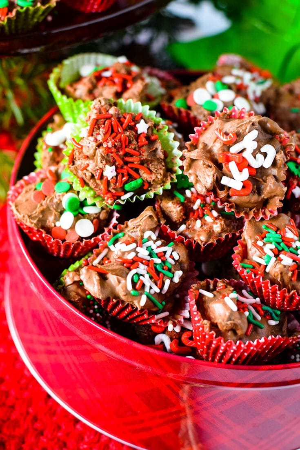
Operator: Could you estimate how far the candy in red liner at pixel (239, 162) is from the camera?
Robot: Measured from the camera, the candy in red liner at pixel (239, 162) is 24.4 cm away.
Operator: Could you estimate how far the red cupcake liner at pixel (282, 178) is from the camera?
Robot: Measured from the camera, the red cupcake liner at pixel (282, 178) is 25.0 cm away.
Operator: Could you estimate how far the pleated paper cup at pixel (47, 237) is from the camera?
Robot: Measured from the camera, the pleated paper cup at pixel (47, 237) is 26.7 cm away.
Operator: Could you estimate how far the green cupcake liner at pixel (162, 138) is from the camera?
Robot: Measured from the camera, the green cupcake liner at pixel (162, 138) is 27.3 cm away.
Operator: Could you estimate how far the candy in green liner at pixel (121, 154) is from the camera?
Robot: Measured from the camera, the candy in green liner at pixel (121, 154) is 25.5 cm away.
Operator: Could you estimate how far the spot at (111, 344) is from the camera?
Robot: Measured from the camera, the spot at (111, 344) is 23.1 cm away.
